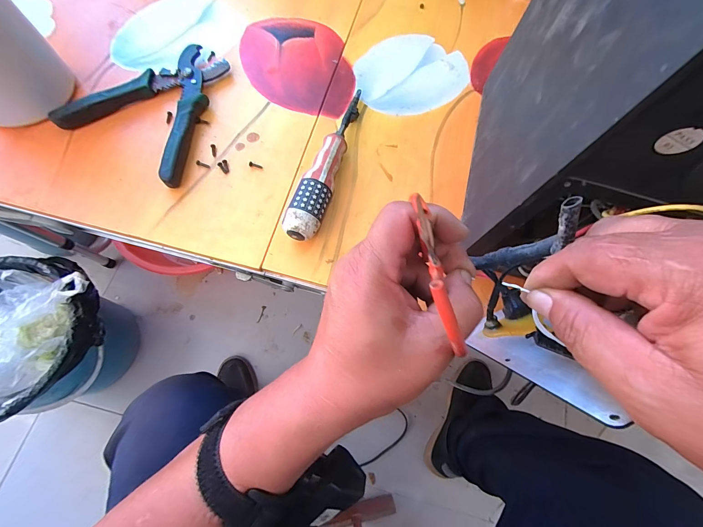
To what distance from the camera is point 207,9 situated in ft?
1.21

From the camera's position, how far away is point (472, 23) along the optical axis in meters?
0.39

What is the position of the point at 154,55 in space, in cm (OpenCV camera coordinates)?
(-22.1, -23.4, 34.4)

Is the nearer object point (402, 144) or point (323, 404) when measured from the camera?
point (323, 404)

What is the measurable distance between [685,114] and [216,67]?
383 mm

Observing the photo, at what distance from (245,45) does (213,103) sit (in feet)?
0.30

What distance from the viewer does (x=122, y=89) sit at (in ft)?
1.01

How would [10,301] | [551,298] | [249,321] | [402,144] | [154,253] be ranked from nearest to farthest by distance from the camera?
1. [551,298]
2. [402,144]
3. [10,301]
4. [154,253]
5. [249,321]

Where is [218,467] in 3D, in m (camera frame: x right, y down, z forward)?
(-0.080, 0.123, 0.184)

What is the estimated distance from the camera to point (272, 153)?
0.31 metres

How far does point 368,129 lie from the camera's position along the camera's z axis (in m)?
0.33

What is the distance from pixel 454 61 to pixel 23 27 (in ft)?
1.41

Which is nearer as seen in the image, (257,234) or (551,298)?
(551,298)

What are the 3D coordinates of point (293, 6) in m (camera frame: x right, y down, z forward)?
(-0.072, -0.319, 0.381)

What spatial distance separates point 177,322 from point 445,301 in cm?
81.6

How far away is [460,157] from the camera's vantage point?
13.04 inches

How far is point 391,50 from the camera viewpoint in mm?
371

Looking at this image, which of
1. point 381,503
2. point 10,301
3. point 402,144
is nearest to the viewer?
point 402,144

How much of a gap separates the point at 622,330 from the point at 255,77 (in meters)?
0.39

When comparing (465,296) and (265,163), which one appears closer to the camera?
(465,296)

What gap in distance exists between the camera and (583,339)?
0.13 meters

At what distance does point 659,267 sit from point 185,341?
0.87 meters

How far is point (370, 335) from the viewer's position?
0.15m
